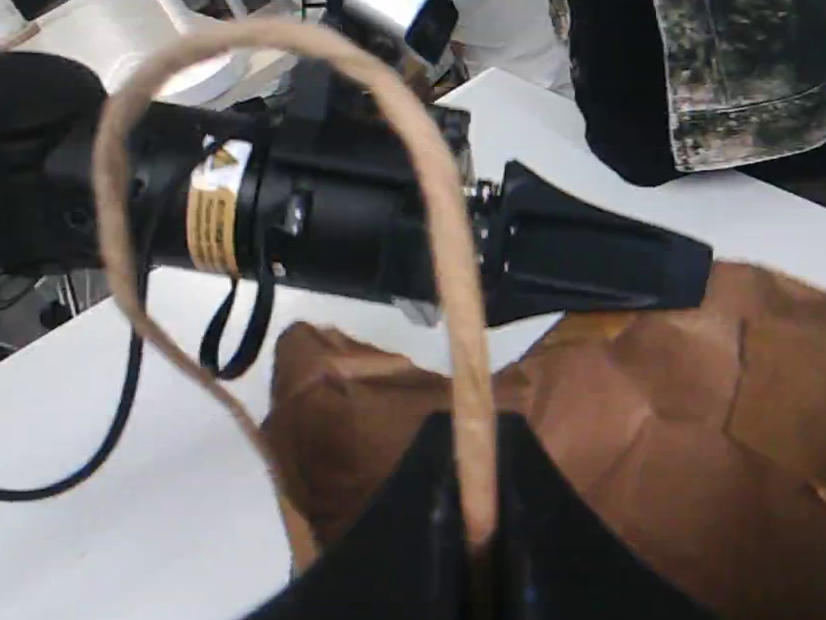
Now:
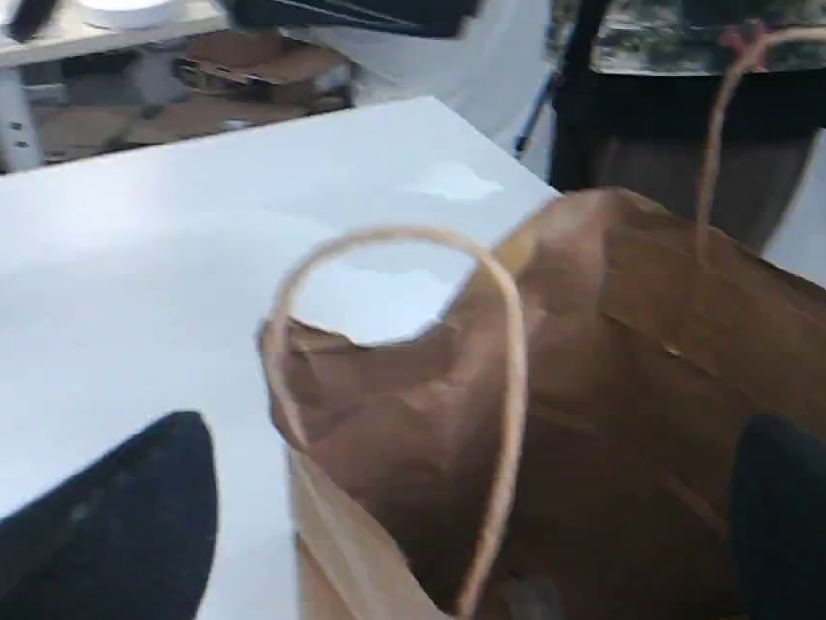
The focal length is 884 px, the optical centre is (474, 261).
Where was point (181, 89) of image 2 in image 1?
hidden
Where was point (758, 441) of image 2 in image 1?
on the gripper
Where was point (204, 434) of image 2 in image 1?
on the gripper
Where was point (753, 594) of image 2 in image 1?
on the gripper
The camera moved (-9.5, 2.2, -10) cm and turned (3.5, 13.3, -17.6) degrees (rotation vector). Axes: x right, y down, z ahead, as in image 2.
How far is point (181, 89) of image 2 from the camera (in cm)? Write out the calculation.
Match in image 1: hidden, so can't triangulate
Estimated depth ≈ 274.0 cm
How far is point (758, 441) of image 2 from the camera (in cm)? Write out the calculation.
Match in image 1: it moves with the camera, so can't triangulate
Estimated depth ≈ 11.1 cm
